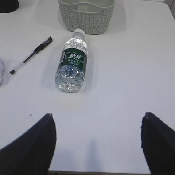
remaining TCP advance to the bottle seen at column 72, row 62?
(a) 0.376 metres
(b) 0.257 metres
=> (b) 0.257 metres
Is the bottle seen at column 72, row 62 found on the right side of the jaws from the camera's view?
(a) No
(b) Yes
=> (a) No
